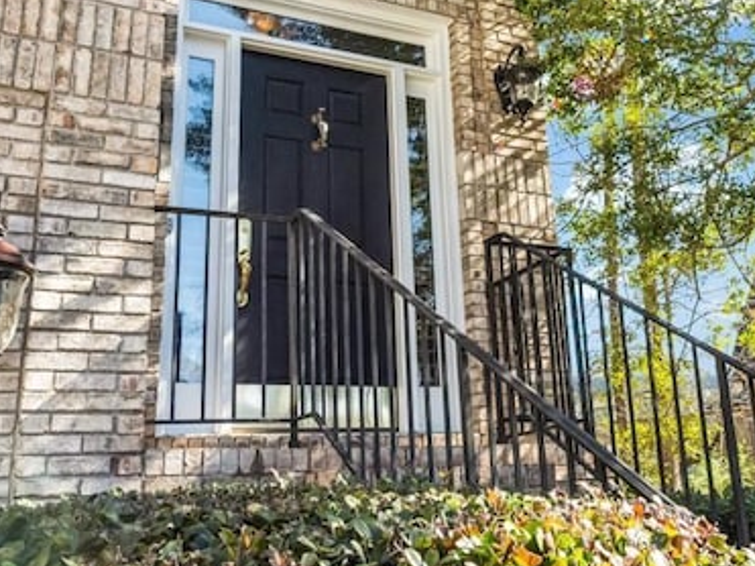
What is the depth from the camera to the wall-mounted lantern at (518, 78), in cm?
464.8
